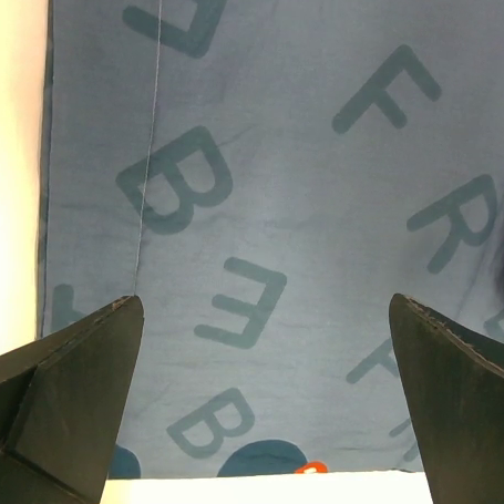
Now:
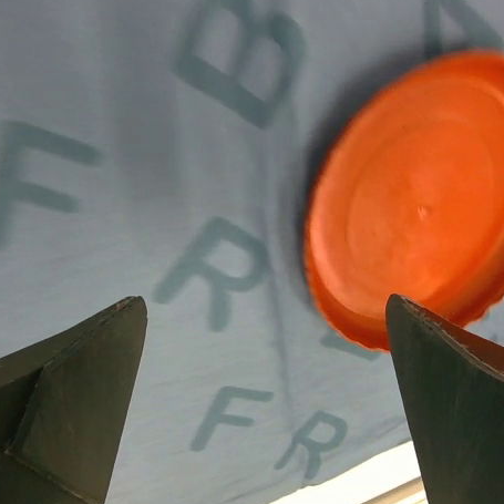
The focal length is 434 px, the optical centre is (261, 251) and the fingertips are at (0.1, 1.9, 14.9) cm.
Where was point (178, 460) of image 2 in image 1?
[333, 384]
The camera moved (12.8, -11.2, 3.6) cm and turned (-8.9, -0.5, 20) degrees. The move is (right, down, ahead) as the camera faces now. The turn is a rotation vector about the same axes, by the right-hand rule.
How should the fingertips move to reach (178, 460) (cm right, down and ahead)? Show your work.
Same point in image 1: (333, 384)
Lens distortion: small
With the camera's turn undone = (333, 384) rotated by (8.9, 0.5, -20) degrees = (363, 283)
Disparity in x = 363 − 178 = 185 px
Pixels from centre = 363 − 261 = 102 px
Depth = (focal length × move right − pixels from centre × move ahead) / disparity = (434 × 12.8 − 102 × 3.6) / 185 = (5555.2 − 367.2) / 185 = 5188 / 185 = 28.0 cm
Right of the camera ≈ -5.4 cm
Down from the camera ≈ 13.7 cm
Offset = (right, down, depth) − fingertips = (-5.4, 13.7, 28.0) − (0.1, 1.9, 14.9) = (-5.5, 11.8, 13.1) cm
Would closing now pinch that exact spot? no
